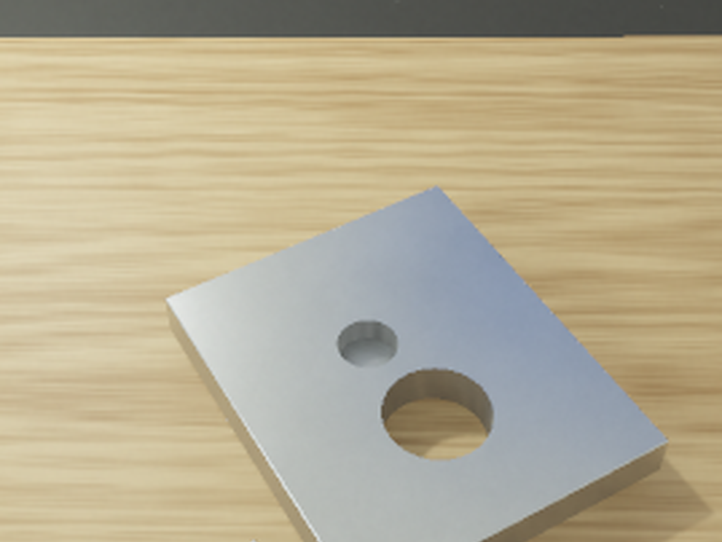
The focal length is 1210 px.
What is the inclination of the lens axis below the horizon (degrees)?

48

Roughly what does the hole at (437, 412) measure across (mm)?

40

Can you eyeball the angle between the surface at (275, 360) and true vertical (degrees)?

90

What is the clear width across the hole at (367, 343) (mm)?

23

